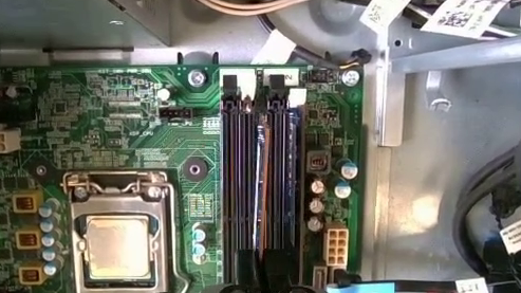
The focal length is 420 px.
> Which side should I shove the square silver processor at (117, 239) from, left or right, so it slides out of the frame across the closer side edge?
right
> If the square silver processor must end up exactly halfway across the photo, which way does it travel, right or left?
right
